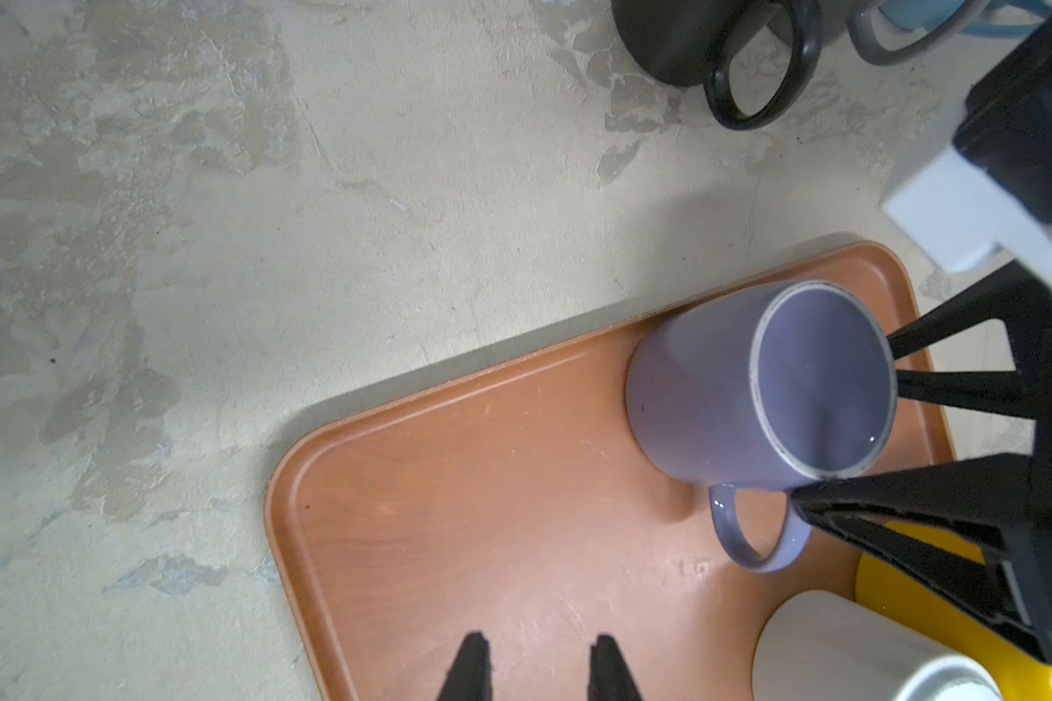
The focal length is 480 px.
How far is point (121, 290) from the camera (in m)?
0.200
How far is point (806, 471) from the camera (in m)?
0.180
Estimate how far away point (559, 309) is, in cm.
25.4
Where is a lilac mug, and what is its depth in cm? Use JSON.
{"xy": [764, 376], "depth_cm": 19.5}
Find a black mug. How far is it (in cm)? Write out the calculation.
Position in the image: (687, 15)
Endpoints: (627, 49), (820, 49)
Size in the image = 820 − 627 = 193 px
True size ≈ 10.0 cm
Distance = focal length × true size / size in the image = 480 × 10.0 / 193 = 24.9 cm
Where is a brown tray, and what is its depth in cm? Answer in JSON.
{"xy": [480, 505], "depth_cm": 23.5}
